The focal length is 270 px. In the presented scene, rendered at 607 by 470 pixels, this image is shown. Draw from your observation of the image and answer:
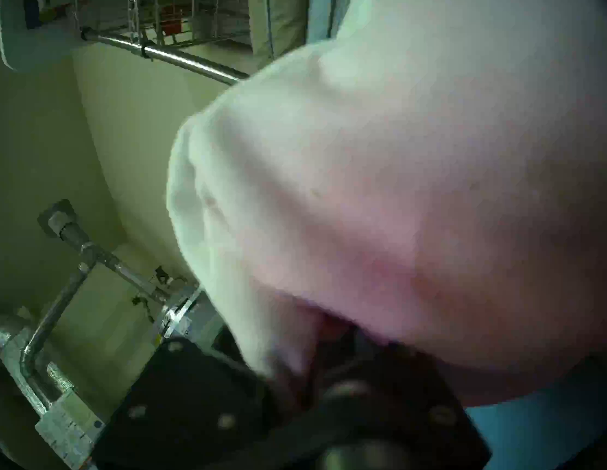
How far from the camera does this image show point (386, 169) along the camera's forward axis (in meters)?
0.078

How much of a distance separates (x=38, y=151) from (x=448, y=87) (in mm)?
2274

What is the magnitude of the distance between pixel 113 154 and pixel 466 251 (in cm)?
222.6

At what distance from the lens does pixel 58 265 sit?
193.0cm

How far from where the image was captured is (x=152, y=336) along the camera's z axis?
1.763m

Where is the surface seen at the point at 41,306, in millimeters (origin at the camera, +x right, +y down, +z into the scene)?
(-2303, 658, 1882)

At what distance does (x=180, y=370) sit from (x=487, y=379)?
0.105 m

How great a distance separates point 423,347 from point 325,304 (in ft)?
0.117

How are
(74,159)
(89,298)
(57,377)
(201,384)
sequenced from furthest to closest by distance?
(89,298) > (74,159) > (57,377) > (201,384)

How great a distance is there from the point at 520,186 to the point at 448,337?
5.1 cm

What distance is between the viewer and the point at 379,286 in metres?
0.084

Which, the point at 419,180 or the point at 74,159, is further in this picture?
the point at 74,159

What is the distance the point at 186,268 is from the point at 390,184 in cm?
247.9

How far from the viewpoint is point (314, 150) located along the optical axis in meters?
0.080

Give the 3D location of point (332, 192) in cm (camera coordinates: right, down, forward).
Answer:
(0.9, -1.3, 8.1)

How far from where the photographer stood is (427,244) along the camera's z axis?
7.9 centimetres

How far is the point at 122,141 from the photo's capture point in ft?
5.085

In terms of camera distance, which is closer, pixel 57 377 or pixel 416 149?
pixel 416 149

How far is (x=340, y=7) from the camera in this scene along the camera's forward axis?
29.6 centimetres

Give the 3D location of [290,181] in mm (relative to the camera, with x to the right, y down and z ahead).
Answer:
(-4, -16, 82)

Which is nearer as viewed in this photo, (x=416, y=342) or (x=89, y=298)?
(x=416, y=342)

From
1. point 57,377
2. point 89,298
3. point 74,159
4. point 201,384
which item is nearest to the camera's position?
point 201,384

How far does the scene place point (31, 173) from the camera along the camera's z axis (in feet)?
4.585
